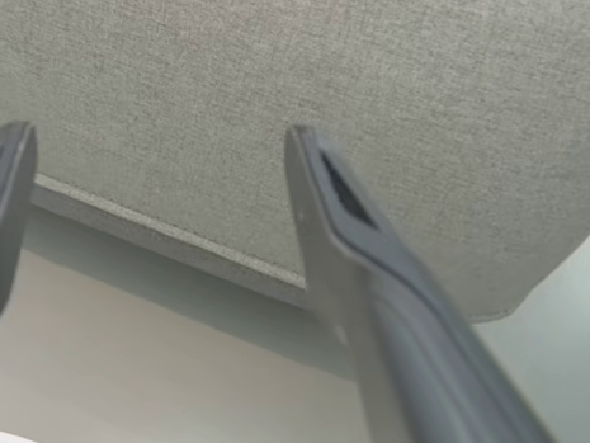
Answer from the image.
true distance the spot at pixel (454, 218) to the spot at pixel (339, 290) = 25.1 centimetres
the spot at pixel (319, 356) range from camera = 50.0 centimetres
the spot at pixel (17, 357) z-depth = 42.3 centimetres
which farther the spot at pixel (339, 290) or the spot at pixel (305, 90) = the spot at pixel (305, 90)
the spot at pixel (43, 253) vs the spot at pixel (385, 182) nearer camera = the spot at pixel (385, 182)
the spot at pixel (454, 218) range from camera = 33.0 centimetres
